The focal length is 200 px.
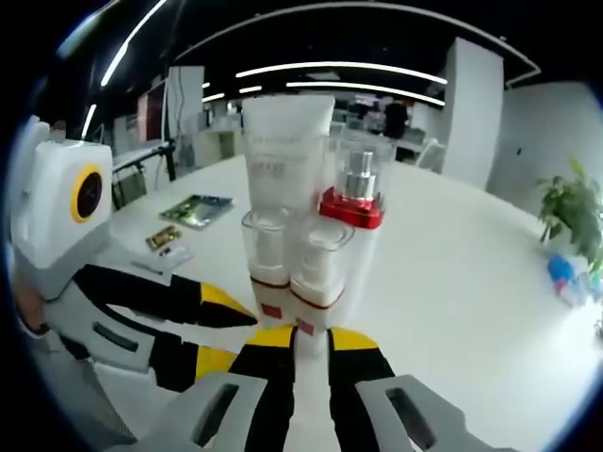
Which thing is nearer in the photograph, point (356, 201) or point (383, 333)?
point (356, 201)

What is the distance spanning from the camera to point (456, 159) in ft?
6.68

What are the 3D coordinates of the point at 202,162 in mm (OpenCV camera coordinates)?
(-2042, -1336, 3047)

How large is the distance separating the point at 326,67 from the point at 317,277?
15.114 ft

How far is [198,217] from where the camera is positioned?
0.34 m

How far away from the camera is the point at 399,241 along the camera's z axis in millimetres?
313

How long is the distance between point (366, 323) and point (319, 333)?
3.29 inches

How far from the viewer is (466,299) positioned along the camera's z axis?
0.668 feet

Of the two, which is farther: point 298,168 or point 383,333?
point 383,333

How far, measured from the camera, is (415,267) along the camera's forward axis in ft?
0.85

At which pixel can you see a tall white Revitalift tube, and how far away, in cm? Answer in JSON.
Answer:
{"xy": [285, 151], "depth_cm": 10.8}

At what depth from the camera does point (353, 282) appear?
12.2cm

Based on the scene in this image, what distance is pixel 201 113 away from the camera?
108.32 inches

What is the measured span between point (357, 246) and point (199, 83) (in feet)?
14.91

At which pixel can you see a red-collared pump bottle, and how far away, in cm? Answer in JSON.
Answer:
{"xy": [354, 193], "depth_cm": 10.5}

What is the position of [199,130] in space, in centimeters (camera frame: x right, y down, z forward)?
(-212.5, -195.0, 286.3)

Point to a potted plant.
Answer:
(570,202)

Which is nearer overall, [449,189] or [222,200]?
[222,200]

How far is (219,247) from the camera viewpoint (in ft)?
0.90

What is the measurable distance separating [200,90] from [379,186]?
4462 millimetres
